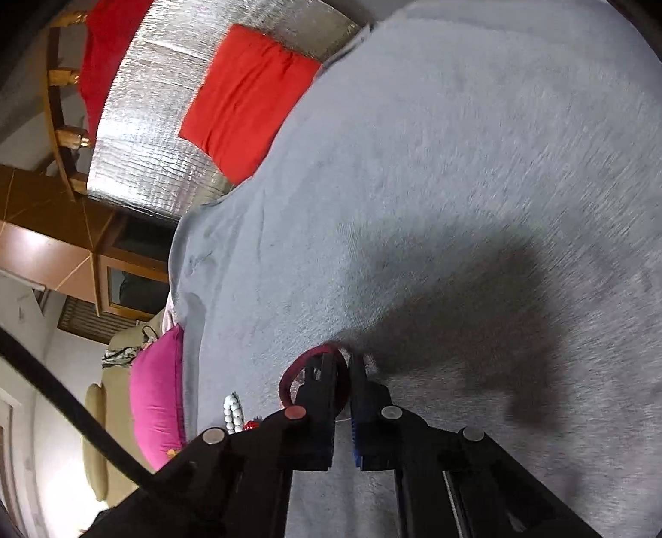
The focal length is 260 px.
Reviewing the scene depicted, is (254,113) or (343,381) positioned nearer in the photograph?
(343,381)

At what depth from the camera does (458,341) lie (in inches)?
3.68

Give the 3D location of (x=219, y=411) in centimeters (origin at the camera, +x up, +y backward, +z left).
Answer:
(-19.8, -31.0, 16.1)

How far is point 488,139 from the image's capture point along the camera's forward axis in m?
0.10

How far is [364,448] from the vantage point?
0.198 ft

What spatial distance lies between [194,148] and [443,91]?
882 millimetres

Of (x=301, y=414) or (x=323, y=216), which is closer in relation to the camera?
(x=301, y=414)

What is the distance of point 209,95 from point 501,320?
830 millimetres

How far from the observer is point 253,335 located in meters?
0.25

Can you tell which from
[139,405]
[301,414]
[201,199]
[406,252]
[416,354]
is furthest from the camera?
[201,199]

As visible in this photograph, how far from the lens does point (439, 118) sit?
133mm

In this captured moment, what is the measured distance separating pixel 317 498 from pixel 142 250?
3.459 ft

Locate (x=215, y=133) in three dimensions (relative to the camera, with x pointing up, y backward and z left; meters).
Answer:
(0.393, -0.631, 0.329)

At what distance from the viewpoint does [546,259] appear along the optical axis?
7.3 cm

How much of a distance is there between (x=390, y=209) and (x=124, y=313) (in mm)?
1311

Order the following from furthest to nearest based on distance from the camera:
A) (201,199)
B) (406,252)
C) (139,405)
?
1. (201,199)
2. (139,405)
3. (406,252)

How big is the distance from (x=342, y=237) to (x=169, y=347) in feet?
1.68

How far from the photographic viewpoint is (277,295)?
224 millimetres

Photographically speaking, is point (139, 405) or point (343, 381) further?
point (139, 405)

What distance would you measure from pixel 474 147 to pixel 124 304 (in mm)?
1321

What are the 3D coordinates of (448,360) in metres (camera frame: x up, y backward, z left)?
(-0.036, -0.094, -0.047)

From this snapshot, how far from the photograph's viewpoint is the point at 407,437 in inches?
2.36

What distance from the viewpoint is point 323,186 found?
22.0 cm
